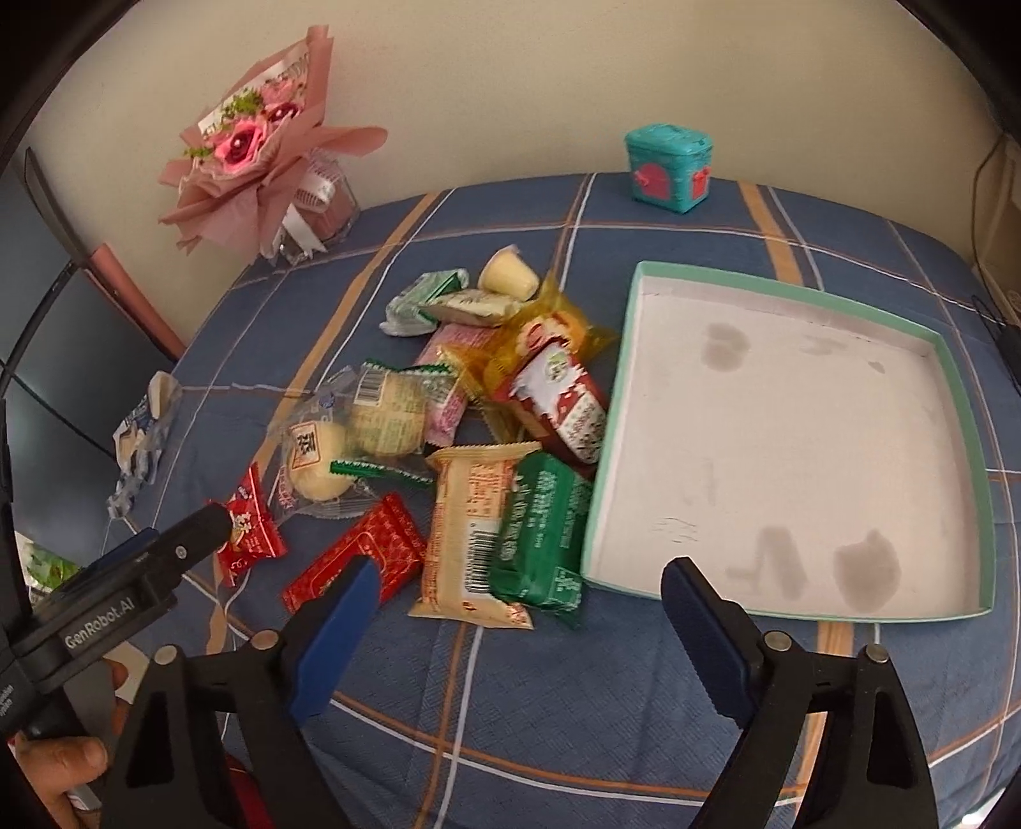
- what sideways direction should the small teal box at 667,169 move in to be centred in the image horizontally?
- Left
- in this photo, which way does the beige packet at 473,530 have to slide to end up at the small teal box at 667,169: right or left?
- Right
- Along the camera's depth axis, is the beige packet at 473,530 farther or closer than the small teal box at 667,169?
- Closer
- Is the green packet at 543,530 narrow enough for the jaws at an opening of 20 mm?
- Nope
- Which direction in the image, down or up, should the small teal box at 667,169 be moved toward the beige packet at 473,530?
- Down
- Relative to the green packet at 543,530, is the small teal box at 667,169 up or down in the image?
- Up
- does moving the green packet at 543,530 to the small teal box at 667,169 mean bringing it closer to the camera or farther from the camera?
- Farther
